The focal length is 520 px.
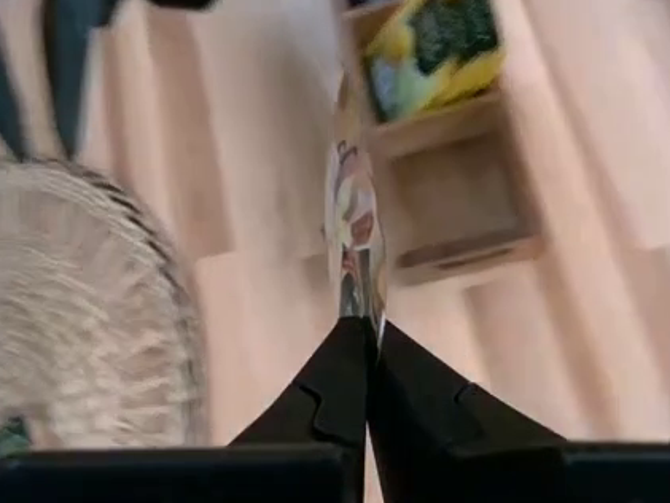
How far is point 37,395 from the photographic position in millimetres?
358

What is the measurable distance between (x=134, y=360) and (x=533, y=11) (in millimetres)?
347

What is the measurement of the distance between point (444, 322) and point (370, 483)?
0.102 metres

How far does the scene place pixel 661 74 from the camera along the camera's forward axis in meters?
0.305

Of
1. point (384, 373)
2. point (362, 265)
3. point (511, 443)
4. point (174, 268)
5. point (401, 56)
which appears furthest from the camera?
point (174, 268)

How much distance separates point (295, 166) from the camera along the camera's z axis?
35.2 cm

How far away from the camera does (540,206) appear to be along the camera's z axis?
306 millimetres

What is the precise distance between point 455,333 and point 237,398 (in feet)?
0.464

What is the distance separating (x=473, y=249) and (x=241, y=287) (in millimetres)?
151

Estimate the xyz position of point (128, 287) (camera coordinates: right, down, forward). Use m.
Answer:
(-0.145, 0.025, 0.360)

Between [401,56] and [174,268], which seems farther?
[174,268]

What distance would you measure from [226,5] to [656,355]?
14.66 inches

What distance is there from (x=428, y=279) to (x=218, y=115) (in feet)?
0.636

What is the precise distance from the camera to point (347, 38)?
0.316 metres

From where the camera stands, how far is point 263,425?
0.063 meters

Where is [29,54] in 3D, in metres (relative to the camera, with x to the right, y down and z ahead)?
(-0.266, -0.171, 0.441)

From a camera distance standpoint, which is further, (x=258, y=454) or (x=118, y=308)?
(x=118, y=308)

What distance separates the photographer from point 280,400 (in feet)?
0.228

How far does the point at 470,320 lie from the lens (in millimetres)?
302

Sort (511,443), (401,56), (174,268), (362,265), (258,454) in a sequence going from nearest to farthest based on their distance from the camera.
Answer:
(258,454) < (511,443) < (362,265) < (401,56) < (174,268)

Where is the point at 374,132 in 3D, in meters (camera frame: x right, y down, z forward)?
(0.022, -0.067, 0.293)

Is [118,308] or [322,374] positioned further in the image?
[118,308]

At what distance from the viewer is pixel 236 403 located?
1.070 feet
